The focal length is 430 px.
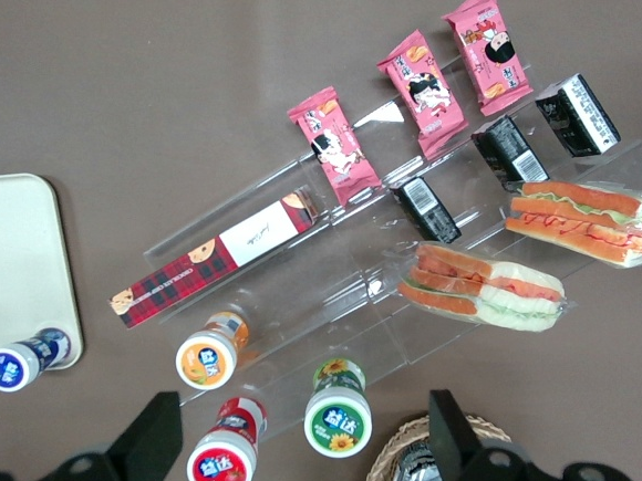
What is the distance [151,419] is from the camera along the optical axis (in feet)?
0.388

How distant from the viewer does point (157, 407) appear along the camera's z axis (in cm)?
12.5

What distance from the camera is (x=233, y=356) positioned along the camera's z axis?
40.3cm

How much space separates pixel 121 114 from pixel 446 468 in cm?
56.9

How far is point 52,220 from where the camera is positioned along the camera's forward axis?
0.572 meters

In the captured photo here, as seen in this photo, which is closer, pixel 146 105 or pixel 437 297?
pixel 437 297

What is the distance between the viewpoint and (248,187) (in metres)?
0.550

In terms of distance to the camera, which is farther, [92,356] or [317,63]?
[92,356]

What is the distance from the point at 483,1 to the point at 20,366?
2.197 feet

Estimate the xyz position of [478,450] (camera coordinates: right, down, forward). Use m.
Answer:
(0.037, 0.050, 0.098)

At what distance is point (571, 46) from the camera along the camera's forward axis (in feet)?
1.650

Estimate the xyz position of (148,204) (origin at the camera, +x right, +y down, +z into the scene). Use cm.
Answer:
(-22.4, -4.7, 56.4)

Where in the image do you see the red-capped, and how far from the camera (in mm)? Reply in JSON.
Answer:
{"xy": [221, 467], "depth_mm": 349}

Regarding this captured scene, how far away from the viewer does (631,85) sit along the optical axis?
19.84 inches

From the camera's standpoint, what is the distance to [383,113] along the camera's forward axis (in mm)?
526

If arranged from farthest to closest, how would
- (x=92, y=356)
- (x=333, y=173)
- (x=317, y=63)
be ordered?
(x=92, y=356), (x=317, y=63), (x=333, y=173)

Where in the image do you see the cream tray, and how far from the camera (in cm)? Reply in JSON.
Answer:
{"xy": [16, 259], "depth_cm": 58.3}

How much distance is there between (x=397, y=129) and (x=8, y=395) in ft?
2.150

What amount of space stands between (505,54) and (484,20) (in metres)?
0.042
